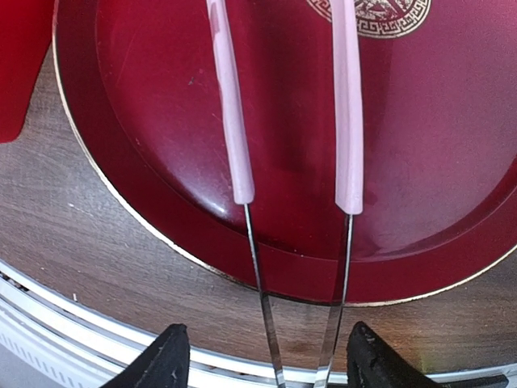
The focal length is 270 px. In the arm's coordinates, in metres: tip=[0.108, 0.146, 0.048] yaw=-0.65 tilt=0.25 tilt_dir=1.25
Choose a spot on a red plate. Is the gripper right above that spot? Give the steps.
Red plate: at (437, 222)
Going straight down, the gripper lands at: (273, 285)
Error right in the picture: about 0.084 m
Error up in the picture: about 0.032 m
Picture right, in the arm's axes = (cos(yaw), sin(yaw)) = (cos(-0.65), sin(-0.65)) = (0.796, -0.605)
Picture up, in the arm's axes = (-sin(yaw), cos(yaw)) = (0.605, 0.796)
Move = error right * picture right + error up * picture up = 0.084 * (0.796, -0.605) + 0.032 * (0.605, 0.796) = (0.086, -0.025) m
New position = tip + move = (0.108, 0.146) + (0.086, -0.025) = (0.194, 0.121) m
Distance to move = sqrt(0.086^2 + (-0.025)^2) = 0.090 m
Lined up (within 0.02 m)? 0.090 >= 0.02, so no
